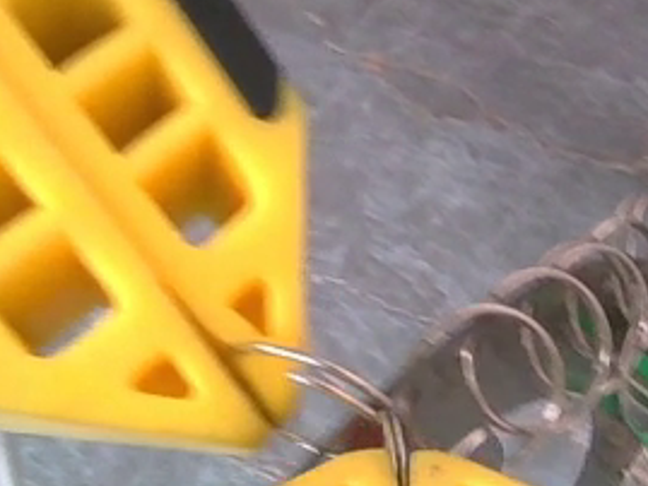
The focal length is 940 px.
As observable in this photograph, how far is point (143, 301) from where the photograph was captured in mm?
105

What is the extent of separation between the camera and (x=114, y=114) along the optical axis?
4.33 inches

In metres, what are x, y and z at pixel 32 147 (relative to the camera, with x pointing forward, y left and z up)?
(0.100, 0.030, 0.010)

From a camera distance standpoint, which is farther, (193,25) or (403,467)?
(193,25)

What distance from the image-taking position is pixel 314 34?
405 millimetres

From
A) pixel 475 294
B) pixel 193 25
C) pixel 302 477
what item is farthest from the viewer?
pixel 475 294

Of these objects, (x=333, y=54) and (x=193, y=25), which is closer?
(x=193, y=25)

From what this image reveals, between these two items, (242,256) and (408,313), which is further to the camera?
(408,313)

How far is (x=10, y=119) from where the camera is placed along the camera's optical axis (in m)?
0.10

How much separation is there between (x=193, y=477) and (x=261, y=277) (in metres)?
0.23

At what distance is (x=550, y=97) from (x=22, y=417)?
27.5cm

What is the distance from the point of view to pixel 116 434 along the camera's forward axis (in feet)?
0.35

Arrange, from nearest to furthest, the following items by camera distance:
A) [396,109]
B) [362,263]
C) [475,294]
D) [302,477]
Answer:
[302,477] < [475,294] < [362,263] < [396,109]

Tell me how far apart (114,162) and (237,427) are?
0.03 metres

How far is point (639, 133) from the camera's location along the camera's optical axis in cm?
32.1

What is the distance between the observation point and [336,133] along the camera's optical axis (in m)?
0.37

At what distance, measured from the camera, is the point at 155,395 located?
106mm

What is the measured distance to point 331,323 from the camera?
1.086 ft

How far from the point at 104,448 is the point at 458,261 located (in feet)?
0.45

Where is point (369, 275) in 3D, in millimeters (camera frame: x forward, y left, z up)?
(335, -17, -11)

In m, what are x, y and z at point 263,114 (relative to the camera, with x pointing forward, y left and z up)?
(0.111, 0.007, 0.015)
